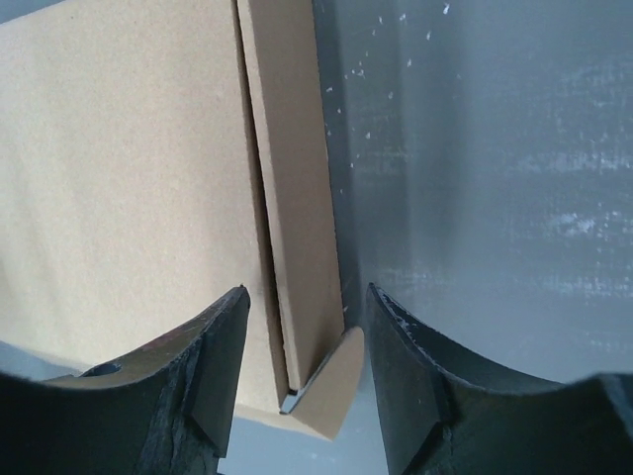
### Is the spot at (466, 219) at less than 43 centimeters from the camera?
yes

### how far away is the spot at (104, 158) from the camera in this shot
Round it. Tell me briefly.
About 18 centimeters.

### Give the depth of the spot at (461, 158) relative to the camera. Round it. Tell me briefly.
18 centimeters.

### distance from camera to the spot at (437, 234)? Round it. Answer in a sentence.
Its depth is about 19 centimeters.

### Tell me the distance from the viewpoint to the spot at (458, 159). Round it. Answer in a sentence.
It's roughly 18 centimeters from the lens.

